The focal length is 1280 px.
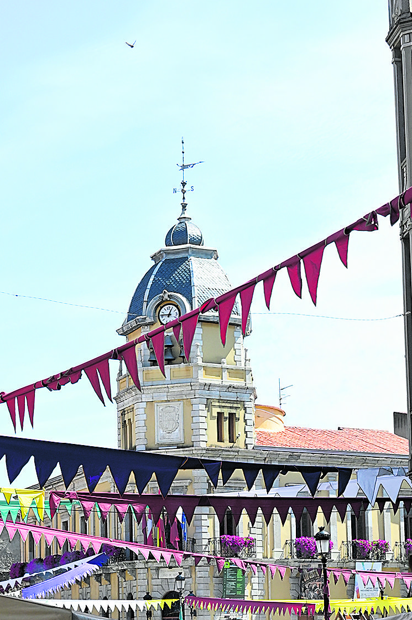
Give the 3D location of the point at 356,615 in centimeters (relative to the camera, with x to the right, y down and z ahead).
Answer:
(661, 1335, 5502)

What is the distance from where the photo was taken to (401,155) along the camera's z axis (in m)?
25.5

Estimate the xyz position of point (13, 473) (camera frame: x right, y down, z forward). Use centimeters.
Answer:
(-284, 240, 1861)

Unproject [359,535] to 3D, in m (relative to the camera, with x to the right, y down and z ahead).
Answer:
(9.38, 13.75, 77.27)

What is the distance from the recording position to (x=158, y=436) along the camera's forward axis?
79.4 meters

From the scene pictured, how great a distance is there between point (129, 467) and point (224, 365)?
196 feet

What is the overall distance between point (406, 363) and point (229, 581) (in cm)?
5129

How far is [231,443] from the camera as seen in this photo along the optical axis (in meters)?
79.5

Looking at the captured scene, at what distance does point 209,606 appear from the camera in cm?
5023

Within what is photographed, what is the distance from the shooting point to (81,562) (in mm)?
32614

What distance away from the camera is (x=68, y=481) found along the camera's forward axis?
63.2ft

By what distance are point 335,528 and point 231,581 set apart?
758 centimetres

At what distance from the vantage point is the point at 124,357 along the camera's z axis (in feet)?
48.3

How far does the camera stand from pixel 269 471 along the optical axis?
22.4 m

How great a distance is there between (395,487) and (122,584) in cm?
5729

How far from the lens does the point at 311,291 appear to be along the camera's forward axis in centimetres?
1188

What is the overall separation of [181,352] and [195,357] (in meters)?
65.3
